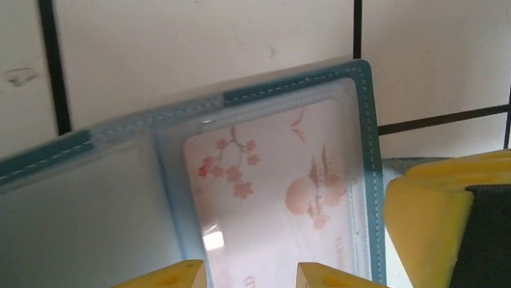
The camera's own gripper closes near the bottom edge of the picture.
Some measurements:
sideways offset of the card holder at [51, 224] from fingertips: 5.4 centimetres left
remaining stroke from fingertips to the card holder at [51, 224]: 1.3 centimetres
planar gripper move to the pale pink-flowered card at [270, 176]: 0.7 centimetres right, then 0.4 centimetres up
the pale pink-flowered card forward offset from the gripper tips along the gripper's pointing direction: 4.1 centimetres
